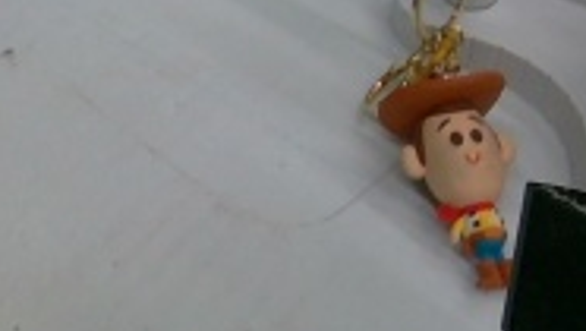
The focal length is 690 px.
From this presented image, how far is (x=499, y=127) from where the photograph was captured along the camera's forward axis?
261 millimetres

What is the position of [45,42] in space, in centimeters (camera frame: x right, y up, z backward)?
(-11.1, 5.6, -29.6)

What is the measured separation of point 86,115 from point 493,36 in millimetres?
158

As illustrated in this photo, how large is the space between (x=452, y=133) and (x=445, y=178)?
14 mm

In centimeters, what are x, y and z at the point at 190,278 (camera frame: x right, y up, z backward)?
(-3.3, -3.7, -21.8)

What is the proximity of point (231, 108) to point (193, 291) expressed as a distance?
0.268 feet

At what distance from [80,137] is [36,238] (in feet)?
0.159

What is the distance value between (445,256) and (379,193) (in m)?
0.031

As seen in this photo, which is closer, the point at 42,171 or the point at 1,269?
the point at 1,269

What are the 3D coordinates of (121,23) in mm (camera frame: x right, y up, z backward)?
(-78, 64, -304)

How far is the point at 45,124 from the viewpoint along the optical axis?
0.263 m

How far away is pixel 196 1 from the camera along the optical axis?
312 mm

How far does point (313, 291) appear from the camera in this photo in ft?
0.709

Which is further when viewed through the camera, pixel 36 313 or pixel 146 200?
pixel 146 200

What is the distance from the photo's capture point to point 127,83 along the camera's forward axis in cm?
27.8

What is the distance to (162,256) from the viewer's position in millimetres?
223

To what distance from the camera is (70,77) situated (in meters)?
0.280

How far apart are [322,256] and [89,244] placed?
0.256 feet

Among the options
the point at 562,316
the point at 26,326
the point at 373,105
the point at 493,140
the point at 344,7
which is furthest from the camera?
the point at 344,7

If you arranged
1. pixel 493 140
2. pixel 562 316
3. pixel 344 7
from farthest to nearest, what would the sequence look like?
pixel 344 7, pixel 493 140, pixel 562 316

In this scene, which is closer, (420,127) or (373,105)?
(420,127)

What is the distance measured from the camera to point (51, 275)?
8.57 inches

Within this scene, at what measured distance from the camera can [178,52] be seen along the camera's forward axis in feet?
0.952
